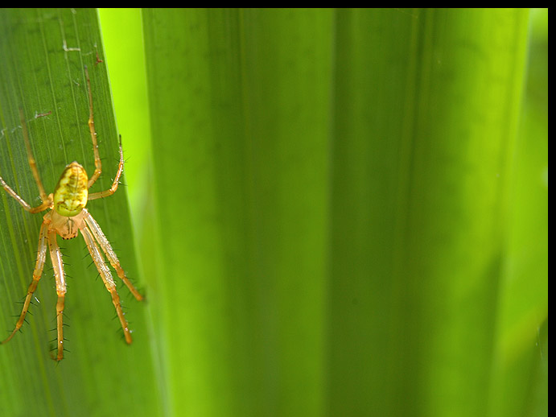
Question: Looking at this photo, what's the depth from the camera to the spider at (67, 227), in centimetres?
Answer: 6.4 cm

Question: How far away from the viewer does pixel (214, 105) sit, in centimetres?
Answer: 6.0 cm

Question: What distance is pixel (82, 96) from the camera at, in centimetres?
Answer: 5.4 cm

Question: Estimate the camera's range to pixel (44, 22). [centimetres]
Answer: 5.0 cm

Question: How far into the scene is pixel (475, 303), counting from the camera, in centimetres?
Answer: 6.6 cm

